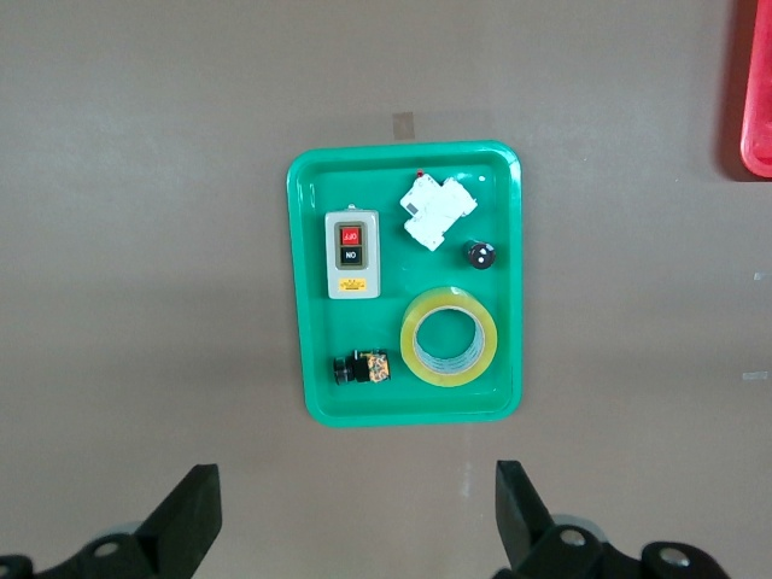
Seen from the wrist camera, the green tray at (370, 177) sits off the gripper axis vertically, at 0.16 metres up.
Seen from the wrist camera, the white breaker at (436, 205) sits off the gripper axis vertically, at 0.13 metres up.
The Euclidean distance from the gripper fingertips to the tape at (456, 370) is 0.40 metres.
To line the gripper up with the white breaker at (436, 205), it needs to move 0.06 metres to the right.
